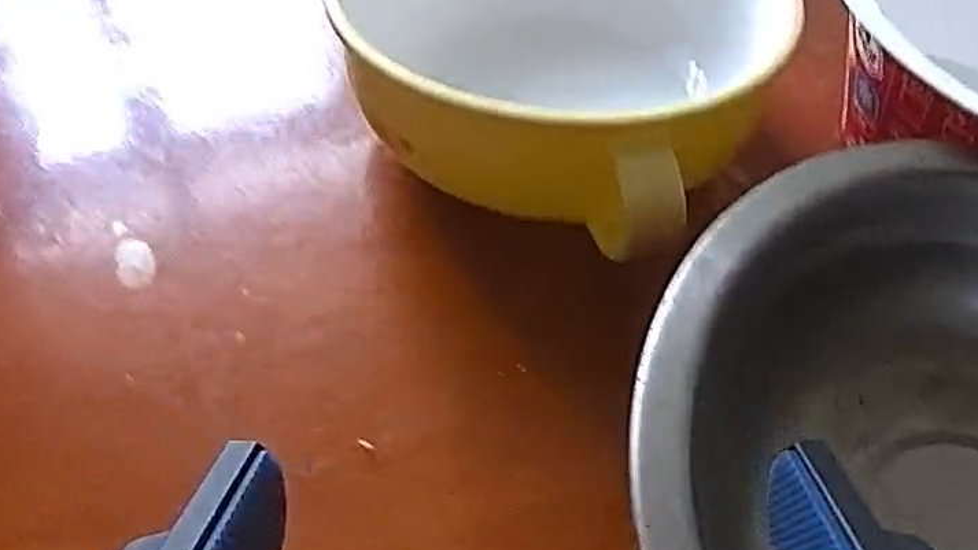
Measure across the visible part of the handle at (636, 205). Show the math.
Physical size ≈ 2.0 cm
Edge pixels: (627, 150), (644, 253)
Size in pixels = √((644 - 627)² + (253 - 150)²) = 104 px
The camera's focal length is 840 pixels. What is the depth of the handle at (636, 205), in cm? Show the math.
Depth = focal length × physical size / size in pixels = 840 × 2.0 / 104 = 16.2 cm
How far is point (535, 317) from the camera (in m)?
0.184
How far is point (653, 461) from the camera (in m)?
0.117
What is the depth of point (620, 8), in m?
0.235
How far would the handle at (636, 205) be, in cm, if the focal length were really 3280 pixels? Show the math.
Depth = focal length × physical size / size in pixels = 3280 × 2.0 / 104 = 63.1 cm
